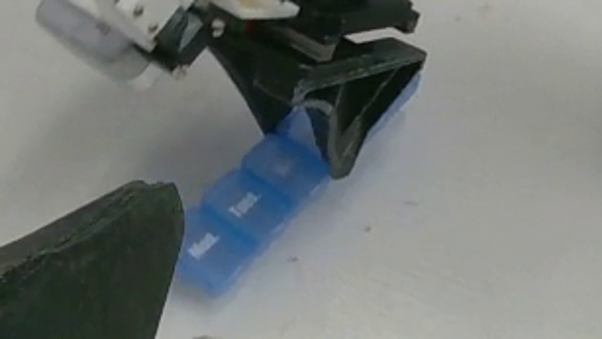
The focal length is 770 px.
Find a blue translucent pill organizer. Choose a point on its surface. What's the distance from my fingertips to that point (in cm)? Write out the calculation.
Where the fingertips would meet: at (395, 201), depth ≈ 14.9 cm
Blue translucent pill organizer: at (248, 208), depth ≈ 36.8 cm
Ahead = object depth − fingertip depth = 36.8 − 14.9 = 21.9 cm
Right of the fingertips ≈ -7.0 cm
Down from the fingertips ≈ 3.0 cm
Straight-line distance = √(ahead² + right² + down²) = √(21.9² + (-7.0)² + 3.0²) = 23.2 cm
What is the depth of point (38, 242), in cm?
10.7
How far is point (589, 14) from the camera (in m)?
0.550
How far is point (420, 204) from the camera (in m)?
0.421
